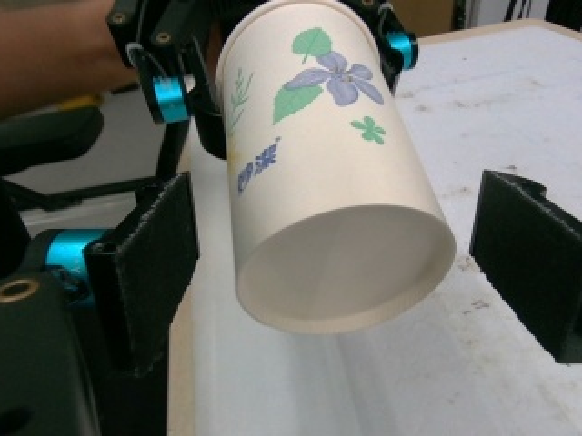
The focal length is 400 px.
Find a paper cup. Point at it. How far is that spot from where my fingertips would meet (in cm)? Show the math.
Where the fingertips would meet: pixel (334, 240), depth ≈ 11.2 cm
Paper cup: pixel (344, 238), depth ≈ 8.4 cm
Forward = object depth - fingertip depth = 8.4 - 11.2 = -2.8 cm
Right of the fingertips ≈ 0.0 cm
Down from the fingertips ≈ -0.2 cm
Total distance = √(forward² + right² + down²) = √((-2.8)² + 0.0² + (-0.2)²) = 2.8 cm
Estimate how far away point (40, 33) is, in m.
0.272
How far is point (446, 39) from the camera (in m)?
0.558
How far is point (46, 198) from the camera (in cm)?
133.8
